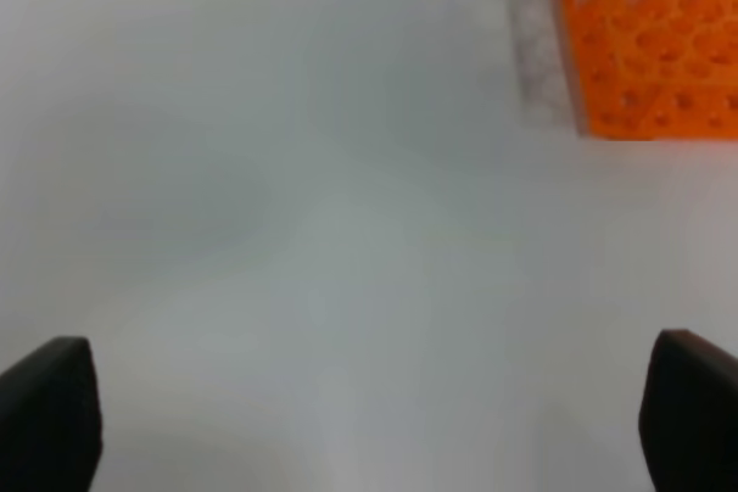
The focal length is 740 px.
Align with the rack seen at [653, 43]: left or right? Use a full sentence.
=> To line up with the rack seen at [653, 43], the gripper must shift right.
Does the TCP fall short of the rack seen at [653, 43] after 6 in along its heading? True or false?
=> true
